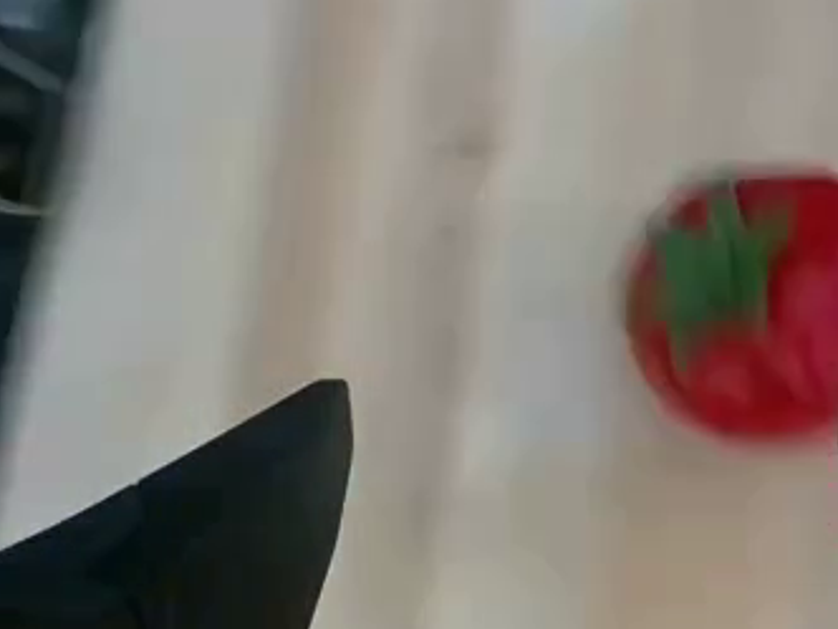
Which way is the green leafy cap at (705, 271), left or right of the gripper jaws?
right

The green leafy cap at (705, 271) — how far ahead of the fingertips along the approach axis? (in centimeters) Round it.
9

